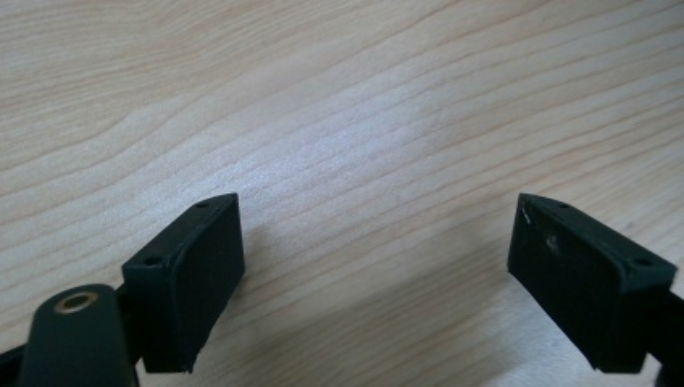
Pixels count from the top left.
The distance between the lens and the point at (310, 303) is 101 mm.
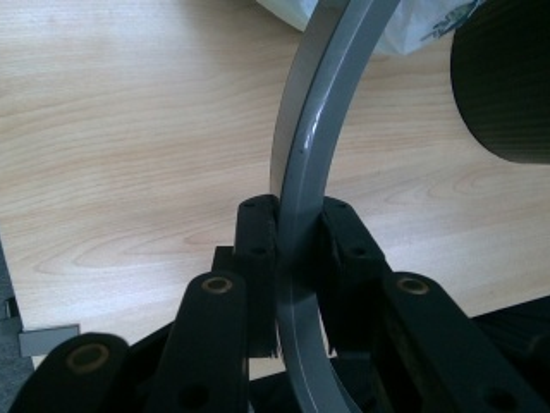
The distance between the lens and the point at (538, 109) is 296 mm.
